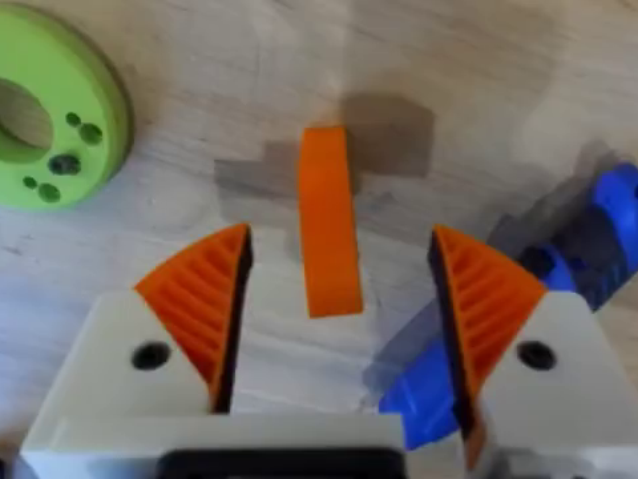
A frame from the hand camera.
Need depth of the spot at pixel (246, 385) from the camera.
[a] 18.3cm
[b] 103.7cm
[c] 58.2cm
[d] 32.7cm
[d] 32.7cm
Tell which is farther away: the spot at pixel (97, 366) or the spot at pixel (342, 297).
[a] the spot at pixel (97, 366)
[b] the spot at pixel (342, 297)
[b] the spot at pixel (342, 297)
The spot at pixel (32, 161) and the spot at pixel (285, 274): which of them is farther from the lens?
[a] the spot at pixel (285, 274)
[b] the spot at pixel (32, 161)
[a] the spot at pixel (285, 274)
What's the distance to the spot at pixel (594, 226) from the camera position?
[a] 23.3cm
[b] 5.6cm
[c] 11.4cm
[a] 23.3cm
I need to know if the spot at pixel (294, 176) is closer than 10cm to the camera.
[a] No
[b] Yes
[a] No
